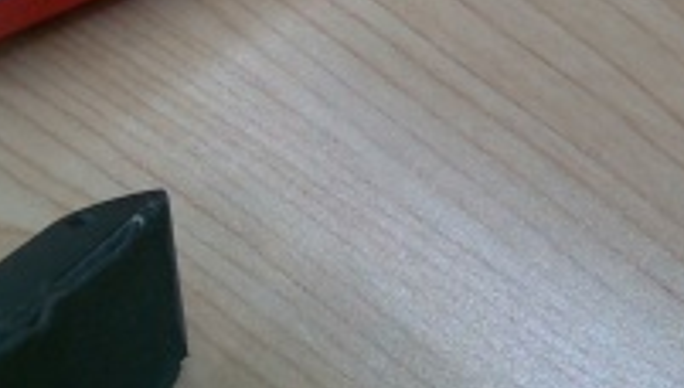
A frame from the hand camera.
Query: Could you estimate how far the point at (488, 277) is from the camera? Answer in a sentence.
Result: The point at (488, 277) sits 107 mm from the camera.
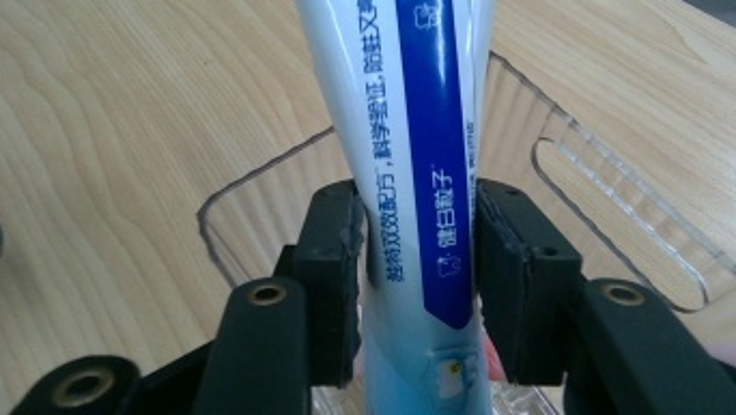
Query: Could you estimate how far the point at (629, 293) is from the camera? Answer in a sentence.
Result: The point at (629, 293) sits 72 mm from the camera.
